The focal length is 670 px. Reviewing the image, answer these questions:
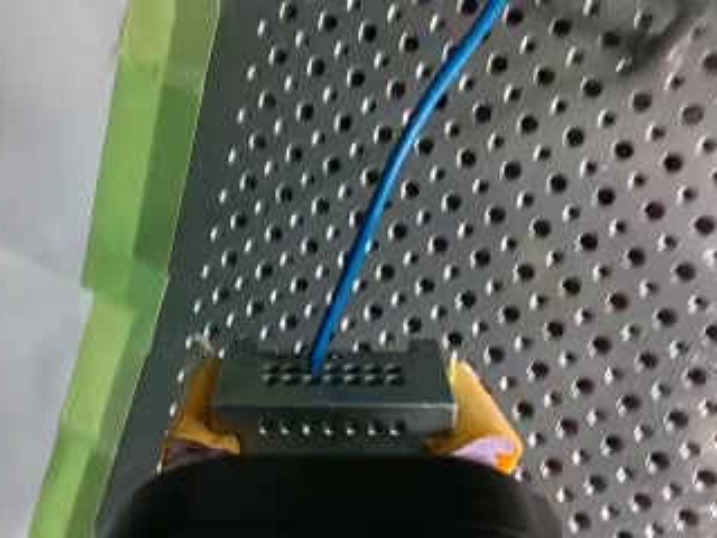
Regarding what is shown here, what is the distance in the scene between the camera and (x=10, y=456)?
40.7 cm

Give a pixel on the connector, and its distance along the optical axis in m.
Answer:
(334, 393), 0.114 m

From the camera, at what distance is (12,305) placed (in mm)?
390

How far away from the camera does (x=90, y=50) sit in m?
0.349

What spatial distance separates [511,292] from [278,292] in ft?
0.376

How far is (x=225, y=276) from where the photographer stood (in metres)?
0.347

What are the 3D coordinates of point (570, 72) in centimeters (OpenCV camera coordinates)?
(8.8, -8.2, 29.1)

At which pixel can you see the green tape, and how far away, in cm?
(146, 225), 35.5 cm

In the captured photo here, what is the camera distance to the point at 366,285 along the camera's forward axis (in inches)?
13.07

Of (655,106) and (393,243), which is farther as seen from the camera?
(393,243)

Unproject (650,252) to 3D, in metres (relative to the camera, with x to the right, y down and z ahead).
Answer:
(0.123, -0.007, 0.293)

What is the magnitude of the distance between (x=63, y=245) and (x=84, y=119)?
70 mm

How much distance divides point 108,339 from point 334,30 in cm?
20.5

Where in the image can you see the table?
(653, 292)

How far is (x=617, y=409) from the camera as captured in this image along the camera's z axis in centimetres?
30.5

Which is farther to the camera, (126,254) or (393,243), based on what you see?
(126,254)

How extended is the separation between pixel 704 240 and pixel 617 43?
0.290ft

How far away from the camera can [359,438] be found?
4.47 inches

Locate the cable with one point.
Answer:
(384, 191)

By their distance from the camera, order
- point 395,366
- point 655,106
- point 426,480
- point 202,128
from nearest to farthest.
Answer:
point 426,480 → point 395,366 → point 655,106 → point 202,128

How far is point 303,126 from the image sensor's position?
325mm
